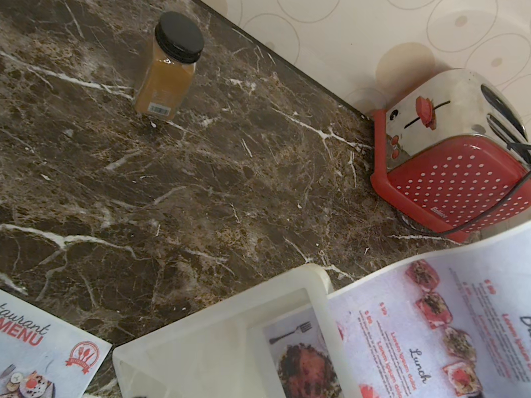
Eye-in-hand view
Prompt: If you kept only the pixel columns with index above width / 2, would the spice jar still be visible?
Response: No.

Prompt: Which side, right or left, should the arm veer to deliberately nudge the spice jar?
Response: Left.

